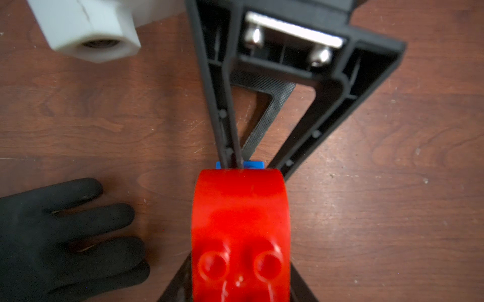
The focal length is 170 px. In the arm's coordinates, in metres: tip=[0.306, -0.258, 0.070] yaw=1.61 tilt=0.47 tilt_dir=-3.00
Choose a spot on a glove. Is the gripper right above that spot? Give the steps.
Glove: at (44, 273)
Where the gripper would land: (242, 212)
Gap right in the image ≈ -0.151 m
Gap up in the image ≈ -0.033 m
Image right, in the arm's axes = (cos(yaw), sin(yaw)) = (cos(1.61), sin(1.61)) = (-0.039, 0.999)
Image up, in the arm's axes = (-sin(yaw), cos(yaw)) = (-0.999, -0.039)
Move = gap right × image right + gap up × image up = -0.151 × (-0.039, 0.999) + (-0.033) × (-0.999, -0.039) = (0.039, -0.150) m
New position = tip + move = (0.306, -0.258) + (0.039, -0.150) = (0.345, -0.408) m
Length of the move = √(0.039² + (-0.150)²) = 0.155 m
Lined up (within 0.02 m)? 0.155 ≥ 0.02, so no
